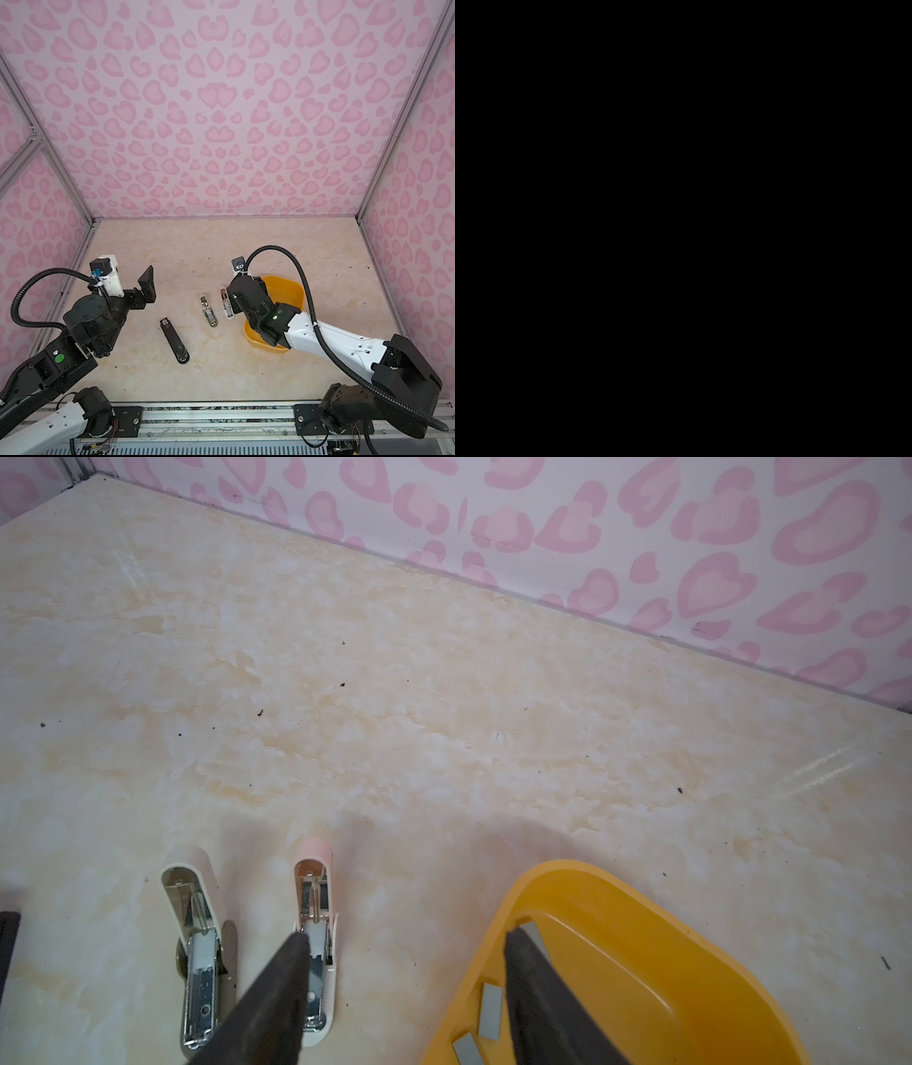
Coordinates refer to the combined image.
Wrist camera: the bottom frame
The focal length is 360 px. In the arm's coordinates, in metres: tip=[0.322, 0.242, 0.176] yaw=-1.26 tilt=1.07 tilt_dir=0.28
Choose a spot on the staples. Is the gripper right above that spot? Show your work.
Staples: pixel (489, 1009)
Going straight down, the gripper lands at: (384, 986)
Offset right in the image ~ 0.066 m
Offset up in the image ~ -0.013 m
Image right, in the arm's axes = (cos(yaw), sin(yaw)) = (cos(-1.26), sin(-1.26)) = (0.306, -0.952)
Image up, in the arm's axes = (-sin(yaw), cos(yaw)) = (0.952, 0.306)
Move = offset right * image right + offset up * image up = 0.066 * (0.306, -0.952) + (-0.013) * (0.952, 0.306) = (0.008, -0.067) m
Target = tip + move = (0.322, 0.242) + (0.008, -0.067) = (0.330, 0.175) m
Distance to move = sqrt(0.008**2 + (-0.067)**2) = 0.067 m
Lined up (within 0.02 m)? 0.067 >= 0.02, so no
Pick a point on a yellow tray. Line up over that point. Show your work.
Yellow tray: pixel (588, 874)
Going straight down, the gripper lands at: (384, 986)
Offset right in the image ~ 0.119 m
Offset up in the image ~ 0.050 m
Image right, in the arm's axes = (cos(yaw), sin(yaw)) = (cos(-1.26), sin(-1.26)) = (0.306, -0.952)
Image up, in the arm's axes = (-sin(yaw), cos(yaw)) = (0.952, 0.306)
Move = offset right * image right + offset up * image up = 0.119 * (0.306, -0.952) + 0.050 * (0.952, 0.306) = (0.084, -0.098) m
Target = tip + move = (0.322, 0.242) + (0.084, -0.098) = (0.406, 0.144) m
Distance to move = sqrt(0.084**2 + (-0.098)**2) = 0.129 m
Already lined up (within 0.02 m)? 0.129 >= 0.02, so no
